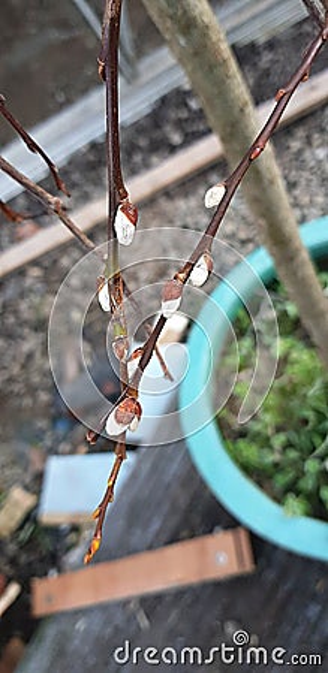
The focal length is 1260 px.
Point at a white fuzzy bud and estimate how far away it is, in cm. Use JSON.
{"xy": [126, 223], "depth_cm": 44.8}
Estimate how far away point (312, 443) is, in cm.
66.6
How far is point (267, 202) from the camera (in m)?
0.550
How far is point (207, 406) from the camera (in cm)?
61.2
